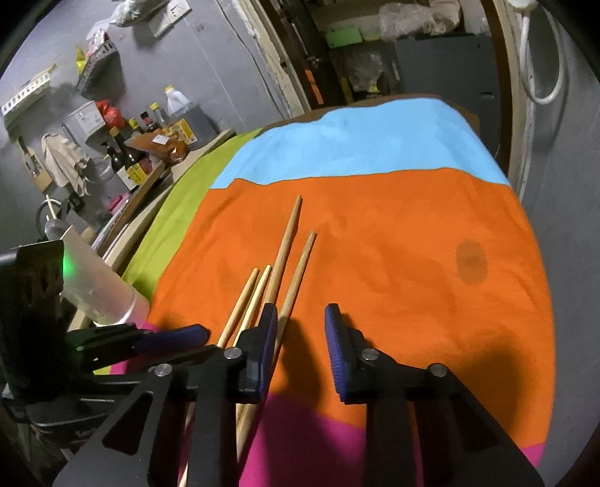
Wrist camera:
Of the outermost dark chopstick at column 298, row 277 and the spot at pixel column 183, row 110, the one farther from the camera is the spot at pixel column 183, row 110.
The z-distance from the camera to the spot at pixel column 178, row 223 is 29 centimetres.
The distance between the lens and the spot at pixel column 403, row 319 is 11 centimetres.
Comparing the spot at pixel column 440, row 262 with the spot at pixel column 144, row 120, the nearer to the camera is the spot at pixel column 440, row 262.
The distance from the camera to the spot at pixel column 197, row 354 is 13 centimetres.
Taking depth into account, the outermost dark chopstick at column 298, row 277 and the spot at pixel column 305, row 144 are 20 centimetres apart.
